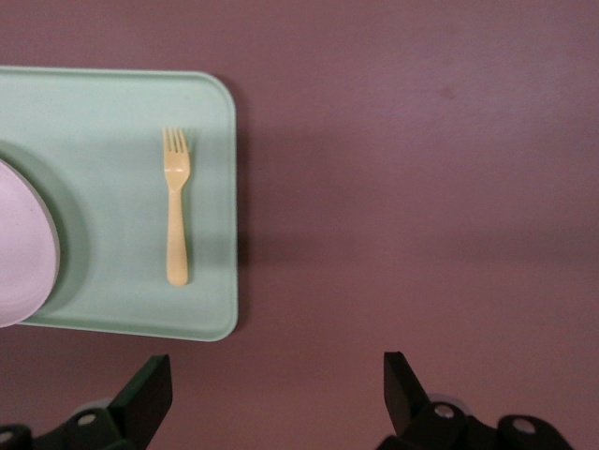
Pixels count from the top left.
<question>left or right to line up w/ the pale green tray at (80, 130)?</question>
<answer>left</answer>
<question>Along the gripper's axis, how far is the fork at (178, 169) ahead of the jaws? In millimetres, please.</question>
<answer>188 mm</answer>
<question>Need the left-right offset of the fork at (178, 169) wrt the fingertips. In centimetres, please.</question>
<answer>left: 10.3 cm</answer>
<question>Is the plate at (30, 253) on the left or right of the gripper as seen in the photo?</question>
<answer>left</answer>
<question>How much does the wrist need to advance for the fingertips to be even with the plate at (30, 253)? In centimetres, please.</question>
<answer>22.0 cm</answer>
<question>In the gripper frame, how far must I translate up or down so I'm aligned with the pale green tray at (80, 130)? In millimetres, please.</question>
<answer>up: 129 mm</answer>
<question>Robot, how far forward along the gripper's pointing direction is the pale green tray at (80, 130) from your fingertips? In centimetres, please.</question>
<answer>19.6 cm</answer>
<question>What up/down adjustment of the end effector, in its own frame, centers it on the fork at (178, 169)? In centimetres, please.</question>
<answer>up: 9.2 cm</answer>
